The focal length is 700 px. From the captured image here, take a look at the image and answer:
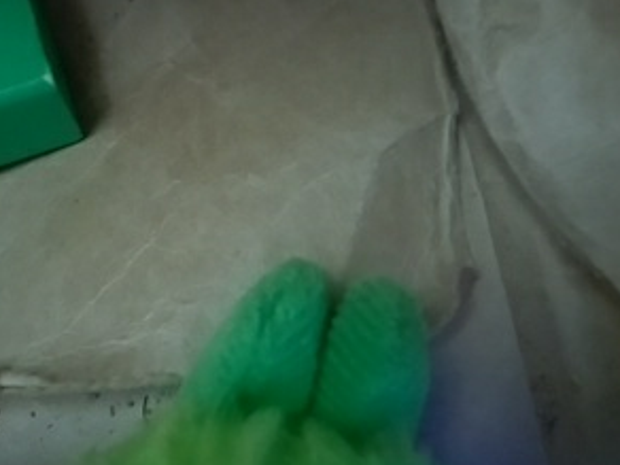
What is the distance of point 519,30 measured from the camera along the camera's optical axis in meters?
0.089

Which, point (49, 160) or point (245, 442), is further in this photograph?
point (49, 160)

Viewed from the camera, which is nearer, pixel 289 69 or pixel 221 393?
pixel 221 393

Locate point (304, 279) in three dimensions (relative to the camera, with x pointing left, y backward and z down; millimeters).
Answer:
(1, -84, 5)

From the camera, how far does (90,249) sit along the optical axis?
0.089 m

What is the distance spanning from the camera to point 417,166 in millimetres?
94

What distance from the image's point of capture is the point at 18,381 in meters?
0.079

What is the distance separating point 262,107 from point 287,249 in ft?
0.069

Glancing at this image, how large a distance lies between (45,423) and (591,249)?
7.2 cm

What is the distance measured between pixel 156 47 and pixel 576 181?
59 mm

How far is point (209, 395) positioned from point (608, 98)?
0.190 feet

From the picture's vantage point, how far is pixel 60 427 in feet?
0.280

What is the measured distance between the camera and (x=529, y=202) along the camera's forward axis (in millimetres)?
94

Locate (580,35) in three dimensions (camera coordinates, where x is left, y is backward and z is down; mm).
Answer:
(-32, -85, -23)

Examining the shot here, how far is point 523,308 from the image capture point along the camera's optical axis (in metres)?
0.091

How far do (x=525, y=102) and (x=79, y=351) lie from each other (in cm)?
6.3

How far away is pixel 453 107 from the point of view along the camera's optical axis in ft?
0.317

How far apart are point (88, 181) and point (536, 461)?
68 mm

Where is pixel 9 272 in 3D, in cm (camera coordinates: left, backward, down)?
(3.8, -8.9, 0.5)

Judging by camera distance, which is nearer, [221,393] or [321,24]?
[221,393]

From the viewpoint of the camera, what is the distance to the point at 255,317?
81mm
